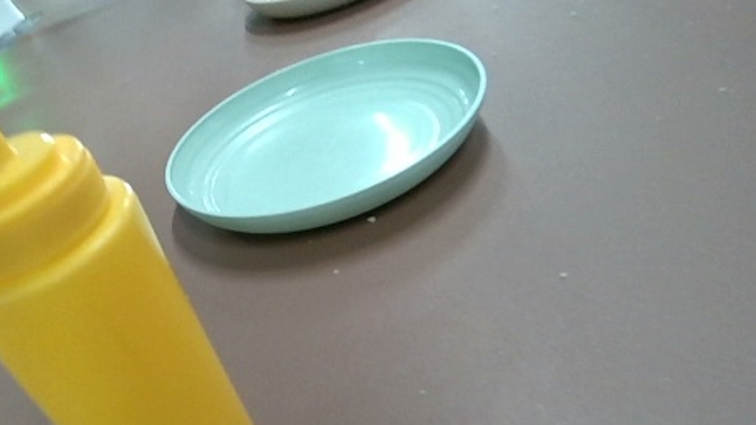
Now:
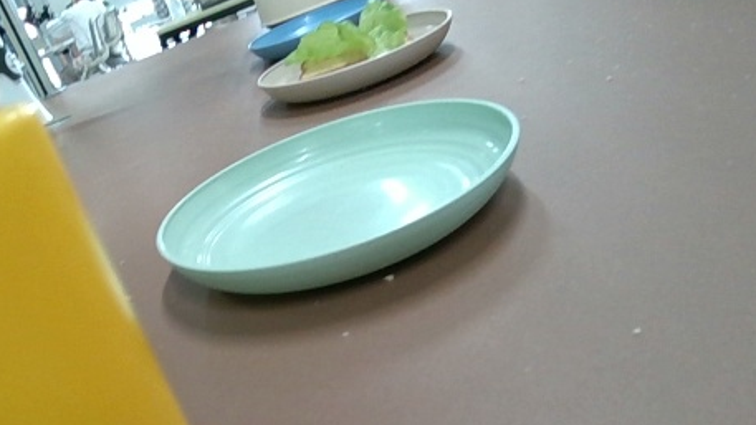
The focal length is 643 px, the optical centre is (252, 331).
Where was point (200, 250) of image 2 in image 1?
[204, 190]
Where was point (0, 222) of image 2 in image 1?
[143, 272]
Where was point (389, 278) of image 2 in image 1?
[371, 220]
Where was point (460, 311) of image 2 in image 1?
[429, 253]
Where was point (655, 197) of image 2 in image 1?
[594, 150]
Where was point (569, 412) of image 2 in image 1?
[506, 341]
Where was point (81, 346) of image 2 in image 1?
[185, 337]
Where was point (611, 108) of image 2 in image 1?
[570, 50]
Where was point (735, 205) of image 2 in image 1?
[654, 162]
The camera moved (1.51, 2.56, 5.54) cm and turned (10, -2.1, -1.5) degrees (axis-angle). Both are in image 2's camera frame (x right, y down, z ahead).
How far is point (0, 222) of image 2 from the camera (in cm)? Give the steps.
In image 1: (143, 272)
Lens distortion: small
Without the rotation = (143, 272) rotated by (-10, 2.1, 1.5) degrees = (167, 382)
Disparity in x = 167 - 0 = 167 px
Pixels from centre = 167 - 252 = -85 px
Depth = (focal length × move right - pixels from centre × move ahead) / disparity = (643 × 1.51 - (-85) × 5.54) / 167 = (970.93 - (-470.9)) / 167 = 1441.83 / 167 = 8.6 cm
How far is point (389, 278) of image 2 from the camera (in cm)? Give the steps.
In image 1: (371, 220)
Lens distortion: small
Without the rotation = (371, 220) rotated by (-10, 2.1, 1.5) degrees = (395, 336)
Disparity in y = 336 - 278 = 58 px
Pixels from centre = 336 - 331 = 5 px
Depth = (focal length × move down - pixels from centre × move ahead) / disparity = (643 × 2.56 - 5 × 5.54) / 58 = (1646.08 - 27.7) / 58 = 1618.38 / 58 = 27.9 cm
